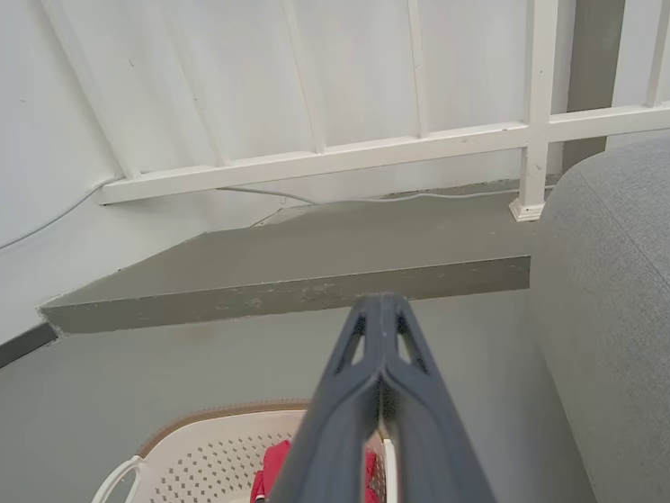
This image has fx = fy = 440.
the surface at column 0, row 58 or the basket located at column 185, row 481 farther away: the surface at column 0, row 58
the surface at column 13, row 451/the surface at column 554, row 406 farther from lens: the surface at column 13, row 451
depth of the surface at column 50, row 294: 37 in
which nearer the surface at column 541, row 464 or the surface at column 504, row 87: the surface at column 541, row 464
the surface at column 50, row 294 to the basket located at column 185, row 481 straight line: 24 in
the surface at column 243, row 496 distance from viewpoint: 22 in
